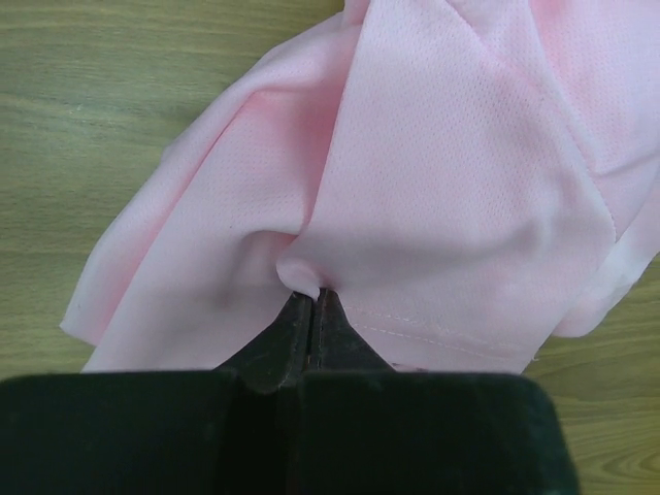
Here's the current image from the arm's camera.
The camera sees the spot at pixel (573, 97) at a depth of 12.0 centimetres.
In this image, the depth of the pink shirt at (443, 186) is roughly 12.4 centimetres.
Along the camera's viewing axis, the wooden table at (124, 113) is 15.4 centimetres out.
Relative to the camera, the spot at pixel (317, 153) sits at a depth of 12.1 centimetres.
In the real scene, the pink shirt at (443, 186) and the wooden table at (124, 113) are separated by 12.3 centimetres, point to point.
Checking the spot at pixel (444, 321) against the spot at pixel (340, 60), the farther from the camera turns out to be the spot at pixel (444, 321).
